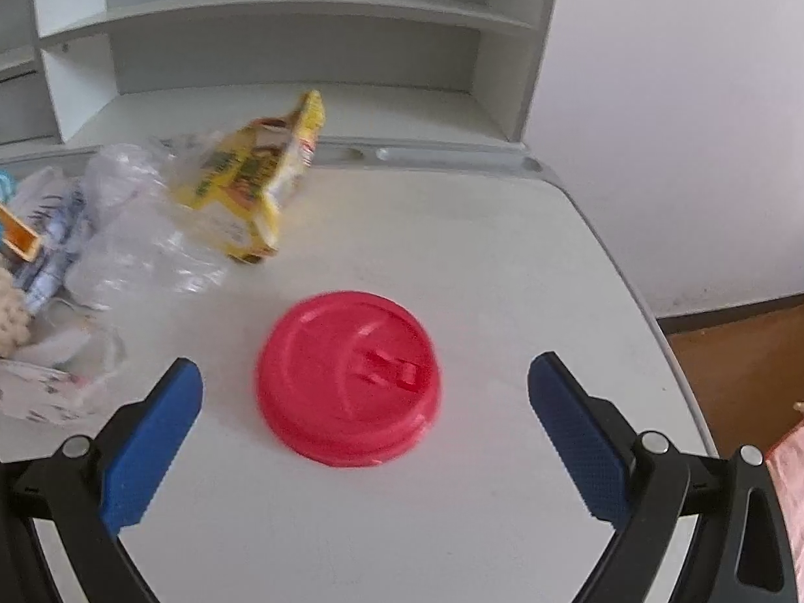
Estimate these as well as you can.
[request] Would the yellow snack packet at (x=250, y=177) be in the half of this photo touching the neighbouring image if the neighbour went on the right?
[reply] No.
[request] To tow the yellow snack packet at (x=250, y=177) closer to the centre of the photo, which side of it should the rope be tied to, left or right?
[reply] Right.
